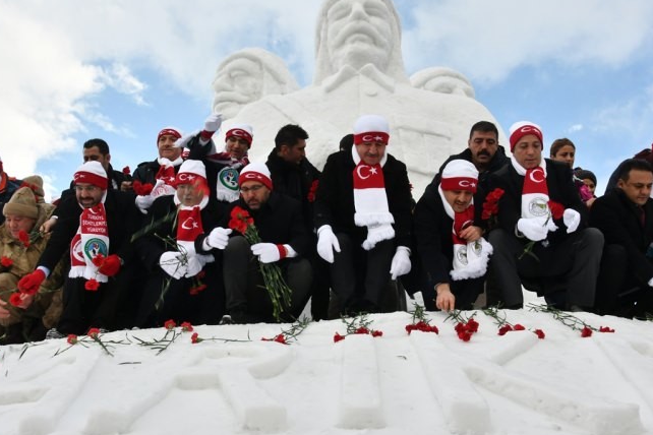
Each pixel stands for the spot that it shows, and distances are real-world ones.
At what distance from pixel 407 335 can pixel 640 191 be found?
2.14m

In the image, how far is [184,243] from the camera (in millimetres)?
3734

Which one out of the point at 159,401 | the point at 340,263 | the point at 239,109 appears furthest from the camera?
the point at 239,109

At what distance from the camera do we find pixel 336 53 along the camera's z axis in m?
9.56

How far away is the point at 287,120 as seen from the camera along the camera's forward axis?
8699mm

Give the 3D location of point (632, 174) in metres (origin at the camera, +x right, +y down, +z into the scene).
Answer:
(2.14, -0.30, 3.76)

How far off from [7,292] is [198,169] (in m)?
1.62

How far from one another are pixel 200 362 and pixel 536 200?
237 cm

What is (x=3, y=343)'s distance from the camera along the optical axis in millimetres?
3934

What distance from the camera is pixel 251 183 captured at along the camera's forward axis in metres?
3.85

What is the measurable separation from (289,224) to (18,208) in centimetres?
206

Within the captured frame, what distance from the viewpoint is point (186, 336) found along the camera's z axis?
3.02 meters

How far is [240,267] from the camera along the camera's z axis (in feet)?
11.9

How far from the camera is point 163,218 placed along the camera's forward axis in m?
4.02

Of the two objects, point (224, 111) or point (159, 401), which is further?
point (224, 111)

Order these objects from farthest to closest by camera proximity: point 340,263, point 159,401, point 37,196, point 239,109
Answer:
point 239,109 → point 37,196 → point 340,263 → point 159,401

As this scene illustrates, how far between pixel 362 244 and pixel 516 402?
184cm

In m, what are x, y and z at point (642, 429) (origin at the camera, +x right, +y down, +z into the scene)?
(1.03, 0.69, 1.76)

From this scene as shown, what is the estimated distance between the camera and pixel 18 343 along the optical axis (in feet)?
12.9

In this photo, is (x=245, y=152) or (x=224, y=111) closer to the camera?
(x=245, y=152)

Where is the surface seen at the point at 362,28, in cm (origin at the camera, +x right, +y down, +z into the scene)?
(63, -328, 924)

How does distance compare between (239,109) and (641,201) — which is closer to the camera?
(641,201)

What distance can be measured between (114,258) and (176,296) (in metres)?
0.51
